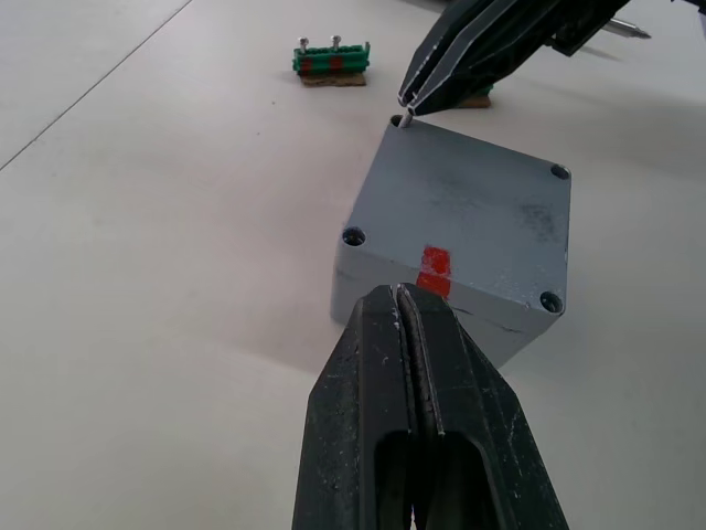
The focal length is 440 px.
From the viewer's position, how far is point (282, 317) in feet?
0.542

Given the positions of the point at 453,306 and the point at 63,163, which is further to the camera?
the point at 63,163

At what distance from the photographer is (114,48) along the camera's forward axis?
0.252 m

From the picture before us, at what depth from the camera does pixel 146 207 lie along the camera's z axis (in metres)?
0.189

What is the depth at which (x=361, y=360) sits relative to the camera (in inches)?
2.60

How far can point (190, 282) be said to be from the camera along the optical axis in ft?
0.556

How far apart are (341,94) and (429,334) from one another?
0.210 meters

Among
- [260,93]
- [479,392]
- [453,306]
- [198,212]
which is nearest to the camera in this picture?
[479,392]

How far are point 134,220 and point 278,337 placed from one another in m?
0.084

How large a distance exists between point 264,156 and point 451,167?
10.4cm

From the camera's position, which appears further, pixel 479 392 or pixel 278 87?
pixel 278 87

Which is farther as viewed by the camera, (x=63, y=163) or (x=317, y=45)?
(x=317, y=45)

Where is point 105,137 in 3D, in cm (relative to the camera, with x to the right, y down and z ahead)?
(-12.2, -6.2, 21.2)

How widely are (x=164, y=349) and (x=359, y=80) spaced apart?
0.185m

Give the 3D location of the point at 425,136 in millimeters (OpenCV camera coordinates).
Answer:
(26, -45, 151)

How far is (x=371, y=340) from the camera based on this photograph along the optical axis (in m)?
0.069

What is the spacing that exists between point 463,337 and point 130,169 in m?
0.187

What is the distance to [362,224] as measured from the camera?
0.422 ft

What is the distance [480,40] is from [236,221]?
4.60 inches

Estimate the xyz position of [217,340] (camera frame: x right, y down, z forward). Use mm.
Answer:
(-49, 28, 158)

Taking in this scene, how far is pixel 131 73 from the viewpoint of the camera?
0.240m

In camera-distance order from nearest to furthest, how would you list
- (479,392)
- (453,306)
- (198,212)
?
(479,392), (453,306), (198,212)

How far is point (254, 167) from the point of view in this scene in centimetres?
20.8
